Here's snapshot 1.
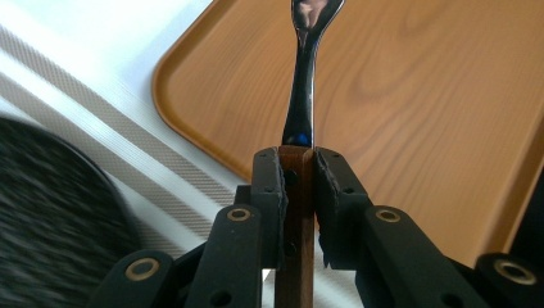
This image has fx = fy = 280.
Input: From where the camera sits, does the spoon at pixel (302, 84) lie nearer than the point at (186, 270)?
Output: No.
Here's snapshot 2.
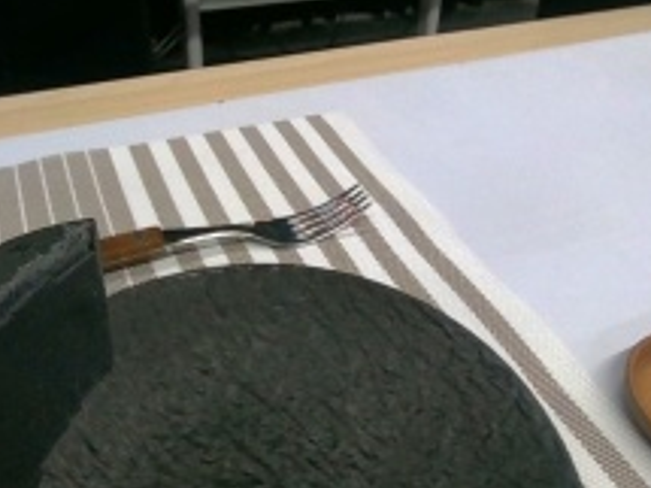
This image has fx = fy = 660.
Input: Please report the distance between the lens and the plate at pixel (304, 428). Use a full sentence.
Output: The distance between the camera and the plate at pixel (304, 428) comes out to 24.3 cm.
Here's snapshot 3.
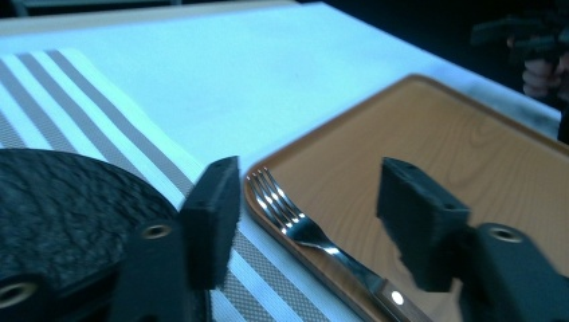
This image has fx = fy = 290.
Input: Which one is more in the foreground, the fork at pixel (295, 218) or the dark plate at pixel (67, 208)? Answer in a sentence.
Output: Checking the fork at pixel (295, 218) against the dark plate at pixel (67, 208), the one with less depth is the dark plate.
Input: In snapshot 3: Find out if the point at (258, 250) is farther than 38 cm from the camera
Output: No.
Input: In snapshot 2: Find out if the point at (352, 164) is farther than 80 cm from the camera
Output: No.
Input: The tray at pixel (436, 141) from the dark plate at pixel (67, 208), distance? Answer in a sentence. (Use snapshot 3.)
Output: A string stretched from the tray at pixel (436, 141) to the dark plate at pixel (67, 208) would measure 33.8 cm.
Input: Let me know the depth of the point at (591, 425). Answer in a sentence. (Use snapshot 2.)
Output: Measured from the camera, the point at (591, 425) is 25.9 cm away.
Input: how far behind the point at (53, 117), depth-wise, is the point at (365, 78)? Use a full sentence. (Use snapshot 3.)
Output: The depth of the point at (365, 78) minus the depth of the point at (53, 117) comes out to 18.8 cm.
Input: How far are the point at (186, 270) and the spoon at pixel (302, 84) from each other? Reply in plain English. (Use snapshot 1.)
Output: Straight-line distance, the point at (186, 270) to the spoon at pixel (302, 84): 7.6 cm.
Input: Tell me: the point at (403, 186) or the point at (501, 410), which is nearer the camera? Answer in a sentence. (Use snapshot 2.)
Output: In the depth comparison of the point at (403, 186) and the point at (501, 410), the closer one is the point at (501, 410).
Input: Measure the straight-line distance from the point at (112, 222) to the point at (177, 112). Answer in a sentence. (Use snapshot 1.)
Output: The vector from the point at (112, 222) to the point at (177, 112) has a length of 7.5 cm.
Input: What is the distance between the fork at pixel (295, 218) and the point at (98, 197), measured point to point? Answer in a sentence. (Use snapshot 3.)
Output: The actual distance between the fork at pixel (295, 218) and the point at (98, 197) is close to 12.2 cm.
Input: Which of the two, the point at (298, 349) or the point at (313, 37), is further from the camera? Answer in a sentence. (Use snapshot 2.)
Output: From the camera's viewpoint, the farther of the point at (298, 349) and the point at (313, 37) is the point at (313, 37).
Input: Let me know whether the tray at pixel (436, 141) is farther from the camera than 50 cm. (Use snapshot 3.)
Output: No.
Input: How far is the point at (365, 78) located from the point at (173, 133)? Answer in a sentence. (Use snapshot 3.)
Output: The distance of the point at (365, 78) from the point at (173, 133) is about 28.7 cm.
